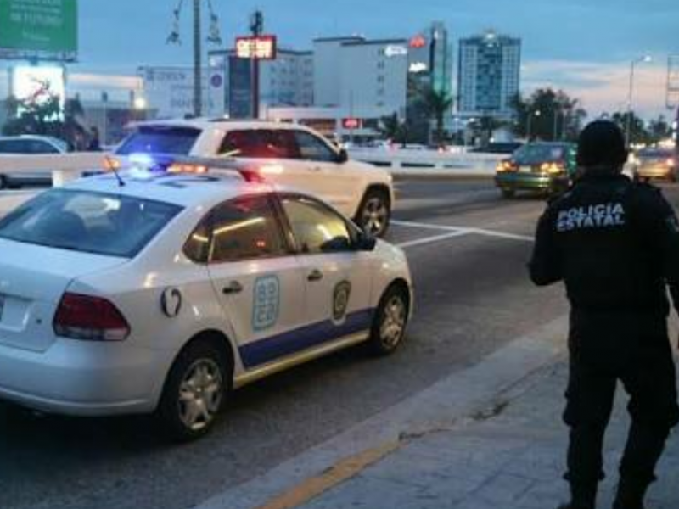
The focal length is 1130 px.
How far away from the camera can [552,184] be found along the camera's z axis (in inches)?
993

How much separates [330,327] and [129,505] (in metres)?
2.62

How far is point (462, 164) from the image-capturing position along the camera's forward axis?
4650 cm

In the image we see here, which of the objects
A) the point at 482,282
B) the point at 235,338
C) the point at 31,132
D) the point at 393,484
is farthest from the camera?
the point at 31,132

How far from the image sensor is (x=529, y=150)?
26672 millimetres

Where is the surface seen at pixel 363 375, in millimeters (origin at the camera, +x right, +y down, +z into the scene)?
(170, 850, 7945)

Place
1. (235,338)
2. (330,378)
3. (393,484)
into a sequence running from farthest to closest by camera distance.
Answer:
1. (330,378)
2. (235,338)
3. (393,484)

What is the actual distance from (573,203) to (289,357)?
3151 mm

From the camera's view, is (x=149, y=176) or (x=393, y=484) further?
(x=149, y=176)

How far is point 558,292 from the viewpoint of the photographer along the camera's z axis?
11.8m

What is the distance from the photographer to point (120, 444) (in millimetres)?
6168

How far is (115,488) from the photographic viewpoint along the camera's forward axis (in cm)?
549

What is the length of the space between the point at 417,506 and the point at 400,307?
12.3 ft

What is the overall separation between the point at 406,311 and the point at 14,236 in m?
3.28

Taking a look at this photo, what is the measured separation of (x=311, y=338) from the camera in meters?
7.36

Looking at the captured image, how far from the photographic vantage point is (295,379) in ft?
25.3

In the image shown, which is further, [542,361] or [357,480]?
[542,361]

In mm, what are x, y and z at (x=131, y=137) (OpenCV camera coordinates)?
(-2642, -1490, 14328)

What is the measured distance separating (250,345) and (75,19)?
48200 millimetres

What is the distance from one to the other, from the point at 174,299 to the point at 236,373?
79 centimetres

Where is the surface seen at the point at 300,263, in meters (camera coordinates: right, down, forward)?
(-0.25, 0.06, 7.23)

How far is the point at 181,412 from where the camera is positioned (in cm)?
614

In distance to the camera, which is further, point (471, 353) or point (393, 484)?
point (471, 353)
